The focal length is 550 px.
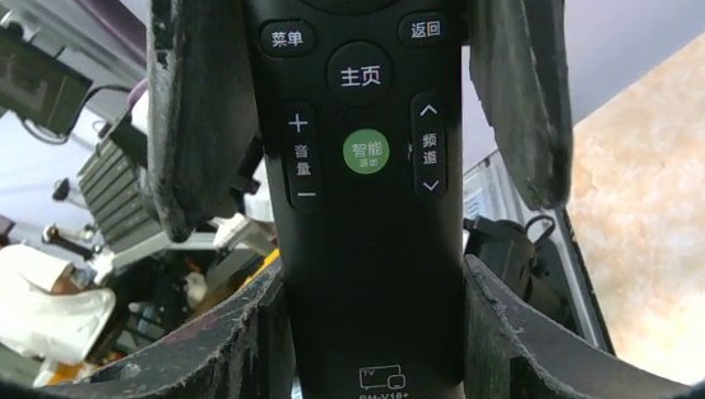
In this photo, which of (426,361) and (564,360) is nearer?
(564,360)

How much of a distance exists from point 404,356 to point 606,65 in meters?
0.69

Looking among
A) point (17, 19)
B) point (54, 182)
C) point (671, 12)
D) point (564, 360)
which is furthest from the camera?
point (54, 182)

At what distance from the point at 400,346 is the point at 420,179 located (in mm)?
40

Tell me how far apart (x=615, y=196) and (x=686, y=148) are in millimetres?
86

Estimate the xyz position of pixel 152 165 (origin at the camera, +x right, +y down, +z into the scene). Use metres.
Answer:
(-0.029, -0.005, 0.083)

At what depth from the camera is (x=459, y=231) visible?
4.60 inches

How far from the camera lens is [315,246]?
0.11 meters

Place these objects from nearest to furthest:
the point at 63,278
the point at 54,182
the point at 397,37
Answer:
the point at 397,37, the point at 63,278, the point at 54,182

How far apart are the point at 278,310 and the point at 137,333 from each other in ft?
10.18

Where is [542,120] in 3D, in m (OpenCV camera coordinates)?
(0.027, -0.011, 0.077)

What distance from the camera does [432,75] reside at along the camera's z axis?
0.10 meters

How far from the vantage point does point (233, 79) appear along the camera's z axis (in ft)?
0.35

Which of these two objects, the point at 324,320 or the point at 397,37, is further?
the point at 324,320

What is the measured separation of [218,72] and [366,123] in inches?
1.10

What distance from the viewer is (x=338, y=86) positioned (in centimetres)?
10.1

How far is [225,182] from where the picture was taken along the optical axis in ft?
0.33

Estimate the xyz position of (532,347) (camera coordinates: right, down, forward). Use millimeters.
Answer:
(28, 23, 85)

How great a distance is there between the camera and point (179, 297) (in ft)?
10.22

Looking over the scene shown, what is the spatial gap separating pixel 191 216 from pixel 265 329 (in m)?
0.03

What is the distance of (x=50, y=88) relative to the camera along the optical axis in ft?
2.24

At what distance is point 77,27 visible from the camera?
2.288ft

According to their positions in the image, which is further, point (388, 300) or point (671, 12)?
point (671, 12)
